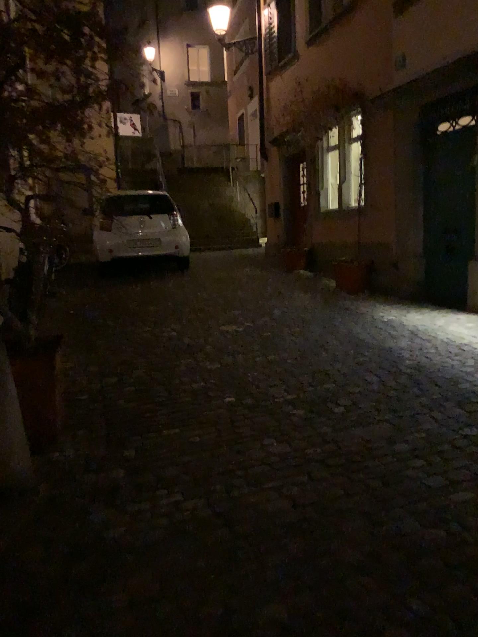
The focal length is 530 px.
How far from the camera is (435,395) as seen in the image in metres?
3.41

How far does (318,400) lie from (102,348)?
2.27m

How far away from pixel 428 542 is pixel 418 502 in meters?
0.27

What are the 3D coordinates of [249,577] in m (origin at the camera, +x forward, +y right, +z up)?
(1.90, 0.04, -0.95)

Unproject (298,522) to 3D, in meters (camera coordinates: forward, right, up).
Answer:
(2.19, 0.25, -0.88)

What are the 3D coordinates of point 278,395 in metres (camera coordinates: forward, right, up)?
(3.61, 0.28, -0.57)

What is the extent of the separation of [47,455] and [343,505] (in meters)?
1.63

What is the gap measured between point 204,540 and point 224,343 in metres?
2.77

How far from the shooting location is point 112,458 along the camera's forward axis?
290 cm

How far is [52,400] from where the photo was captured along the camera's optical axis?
9.59ft

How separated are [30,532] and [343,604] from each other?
4.40 feet

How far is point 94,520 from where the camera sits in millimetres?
2318

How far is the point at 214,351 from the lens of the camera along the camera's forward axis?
4.64 metres

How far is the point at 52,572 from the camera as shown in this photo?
2.00 m

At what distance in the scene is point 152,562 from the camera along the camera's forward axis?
2010 millimetres

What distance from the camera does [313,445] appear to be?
287 centimetres

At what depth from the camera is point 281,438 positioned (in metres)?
2.99

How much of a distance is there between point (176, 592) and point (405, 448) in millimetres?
1444
